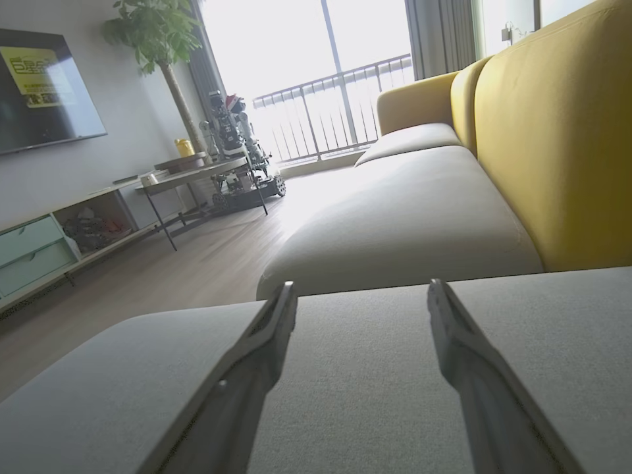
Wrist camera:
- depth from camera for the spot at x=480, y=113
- 45.1 in
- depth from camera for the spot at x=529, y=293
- 13.3 in
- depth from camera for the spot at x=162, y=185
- 91.4 in
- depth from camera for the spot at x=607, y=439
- 7.1 in
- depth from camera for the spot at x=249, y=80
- 147.9 in
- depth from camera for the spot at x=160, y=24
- 123.1 in
